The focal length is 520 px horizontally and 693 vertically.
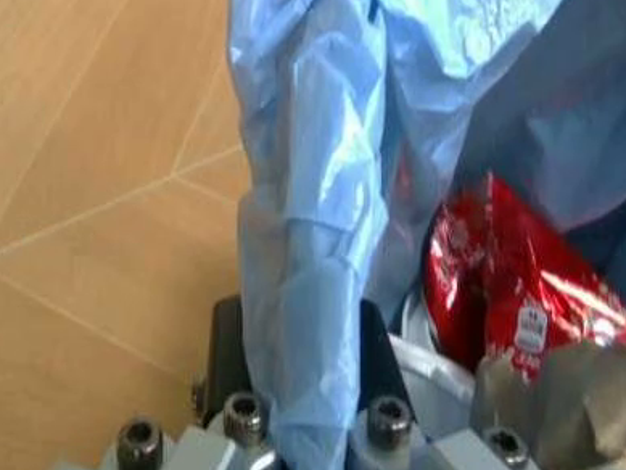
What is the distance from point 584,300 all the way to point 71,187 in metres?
0.450

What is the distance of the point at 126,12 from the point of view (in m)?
0.598

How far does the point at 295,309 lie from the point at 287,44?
40 mm

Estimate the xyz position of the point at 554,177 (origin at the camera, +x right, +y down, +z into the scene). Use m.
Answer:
(0.097, -0.017, 0.227)

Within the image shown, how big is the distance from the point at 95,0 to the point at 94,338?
0.327 meters

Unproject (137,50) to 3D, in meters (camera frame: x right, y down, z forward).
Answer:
(-0.198, -0.155, 0.576)

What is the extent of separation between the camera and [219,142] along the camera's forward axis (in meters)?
0.537

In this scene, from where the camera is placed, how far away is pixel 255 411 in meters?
0.095

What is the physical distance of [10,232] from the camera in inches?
18.57

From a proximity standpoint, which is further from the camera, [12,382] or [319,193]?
[12,382]

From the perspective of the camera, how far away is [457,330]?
24.6 centimetres

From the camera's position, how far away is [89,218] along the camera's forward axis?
487 mm

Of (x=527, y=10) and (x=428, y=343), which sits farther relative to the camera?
(x=428, y=343)

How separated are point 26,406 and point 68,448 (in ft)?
0.161

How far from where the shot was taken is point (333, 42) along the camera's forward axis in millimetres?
97

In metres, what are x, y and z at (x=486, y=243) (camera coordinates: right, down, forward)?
(0.075, 0.004, 0.239)

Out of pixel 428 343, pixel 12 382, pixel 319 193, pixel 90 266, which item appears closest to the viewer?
pixel 319 193

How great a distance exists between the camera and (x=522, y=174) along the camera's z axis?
0.761 feet

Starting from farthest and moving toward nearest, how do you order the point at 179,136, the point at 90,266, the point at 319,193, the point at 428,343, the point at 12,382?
the point at 179,136 → the point at 90,266 → the point at 12,382 → the point at 428,343 → the point at 319,193

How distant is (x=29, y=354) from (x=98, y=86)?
0.779 feet

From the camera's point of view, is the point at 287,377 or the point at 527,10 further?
the point at 527,10

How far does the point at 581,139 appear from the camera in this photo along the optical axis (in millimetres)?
217
